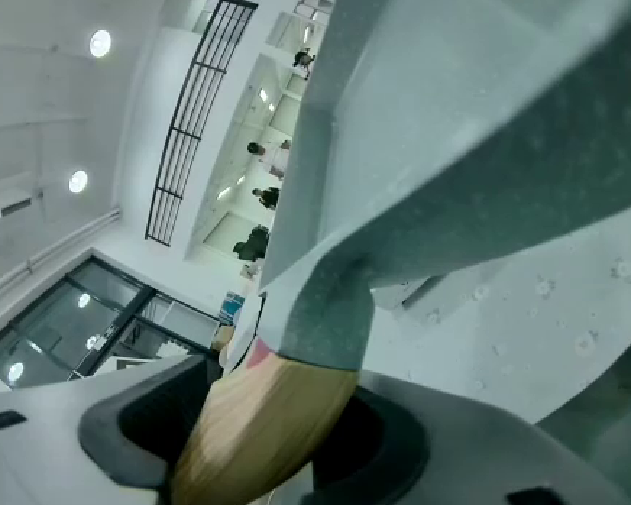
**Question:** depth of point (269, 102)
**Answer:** Looks like 4620 millimeters.

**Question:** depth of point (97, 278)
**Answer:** Looks like 3266 millimeters.

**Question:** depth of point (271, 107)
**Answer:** Looks like 4855 millimeters.

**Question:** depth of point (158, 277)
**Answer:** Looks like 4041 millimeters.

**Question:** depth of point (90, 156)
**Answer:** Looks like 2768 millimeters.

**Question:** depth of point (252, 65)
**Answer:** Looks like 3157 millimeters.

